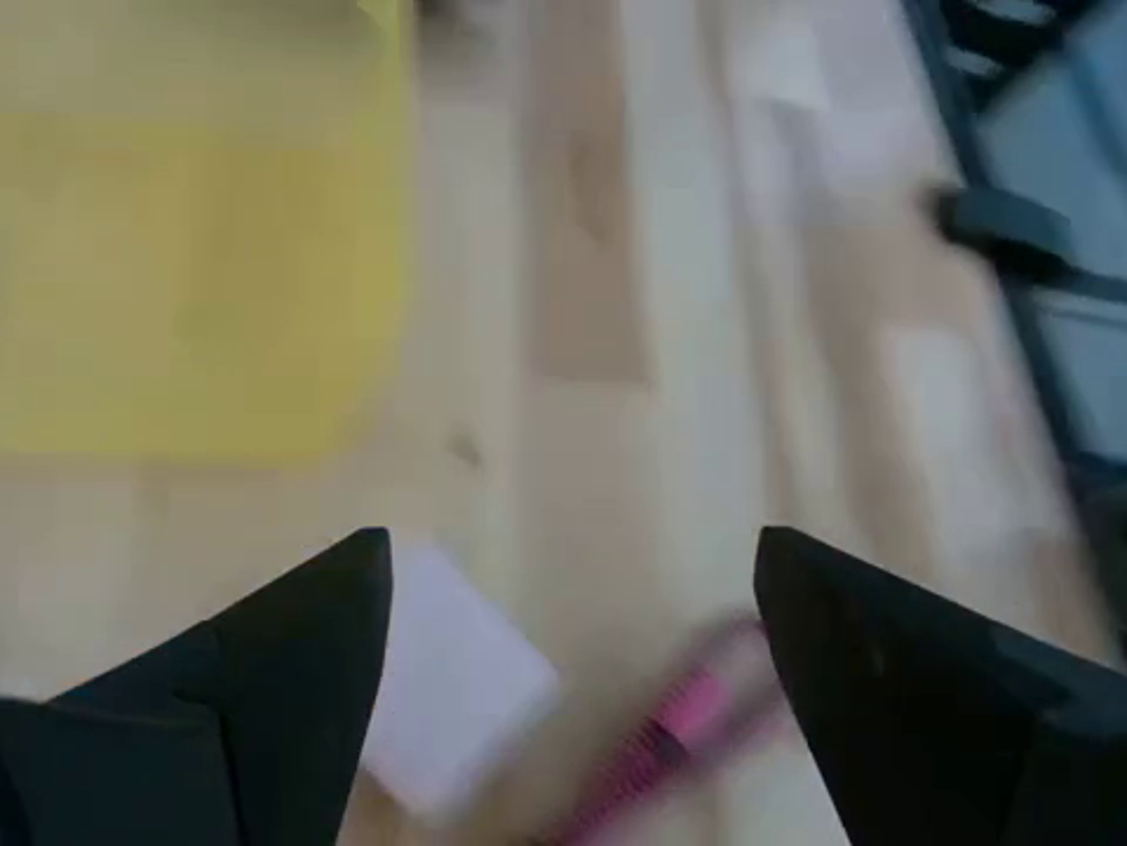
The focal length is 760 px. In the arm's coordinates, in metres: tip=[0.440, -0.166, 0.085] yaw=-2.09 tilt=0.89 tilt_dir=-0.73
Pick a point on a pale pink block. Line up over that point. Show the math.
Pale pink block: at (440, 701)
Spot straight below the gripper: (479, 671)
Offset right in the picture ≈ -0.009 m
Offset up in the picture ≈ -0.006 m
Picture right, in the arm's axes = (cos(yaw), sin(yaw)) = (cos(-2.09), sin(-2.09)) = (-0.496, -0.868)
Picture up, in the arm's axes = (-sin(yaw), cos(yaw)) = (0.868, -0.496)
Move = offset right × picture right + offset up × picture up = -0.009 × (-0.496, -0.868) + (-0.006) × (0.868, -0.496) = (-0.001, 0.011) m
Target = tip + move = (0.440, -0.166) + (-0.001, 0.011) = (0.439, -0.155) m
Length of the move = √((-0.001)² + 0.011²) = 0.011 m
Already lined up (within 0.02 m)? 0.011 < 0.02, so yes
